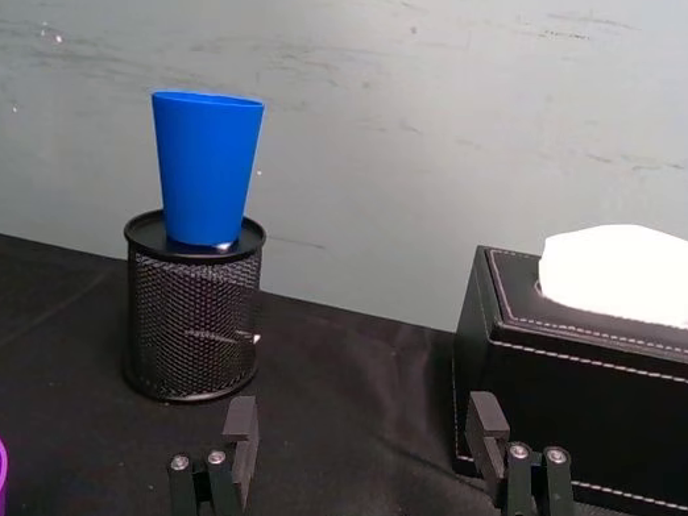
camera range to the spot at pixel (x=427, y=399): 34.4 centimetres
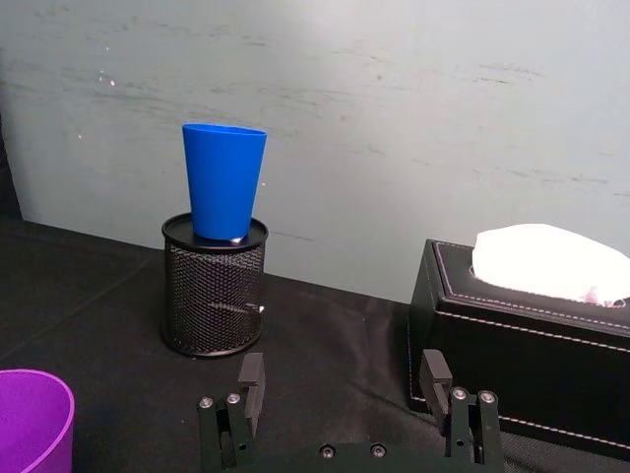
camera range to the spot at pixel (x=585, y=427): 25.1 centimetres
